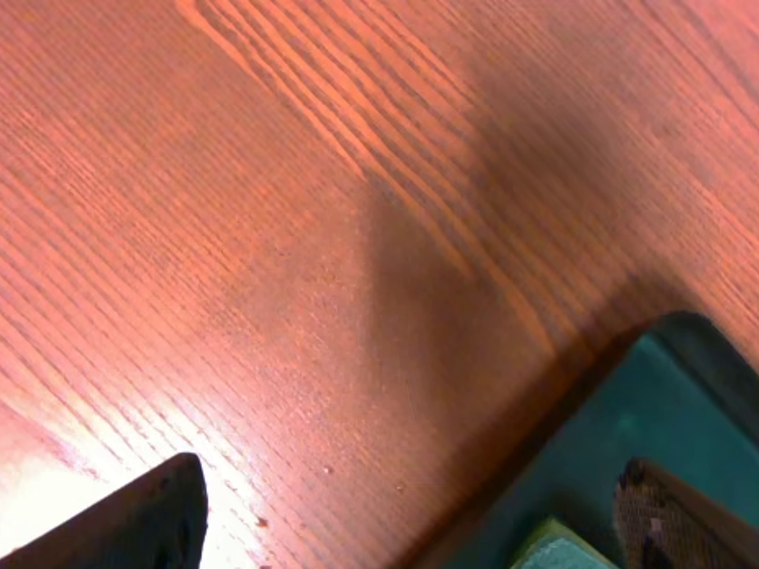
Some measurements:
Input: my fingertips and the green sponge, less than 80 millimetres apart? Yes or no?
Output: No.
